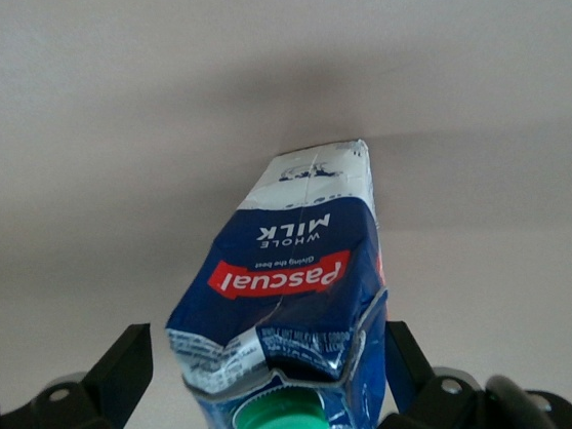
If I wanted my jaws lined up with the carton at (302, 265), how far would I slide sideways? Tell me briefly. Estimate: 1.4 centimetres right.
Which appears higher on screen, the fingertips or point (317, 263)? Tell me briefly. In the picture, point (317, 263) appears higher than the fingertips.
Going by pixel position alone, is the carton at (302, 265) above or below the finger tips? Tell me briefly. In the photo, the carton at (302, 265) is above the finger tips.
